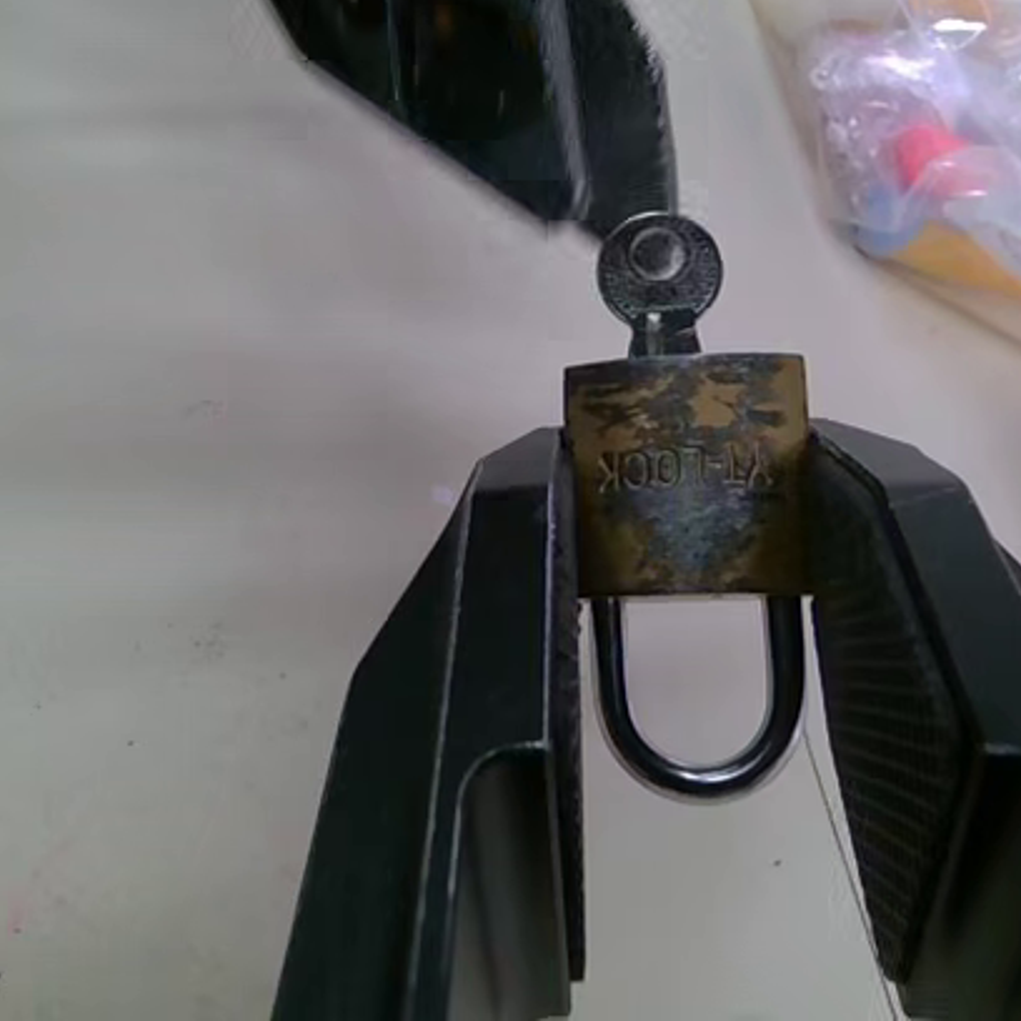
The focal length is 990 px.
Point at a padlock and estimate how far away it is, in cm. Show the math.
Location: (689, 444)
Edge pixels: (685, 357), (689, 594)
Size in the image = √((689 - 685)² + (594 - 357)²) = 237 px
Real size ≈ 2.3 cm
Distance from the camera = focal length × real size / size in the image = 990 × 2.3 / 237 = 9.6 cm
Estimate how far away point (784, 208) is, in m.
0.42
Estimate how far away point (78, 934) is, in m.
0.16
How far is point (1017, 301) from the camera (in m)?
0.43
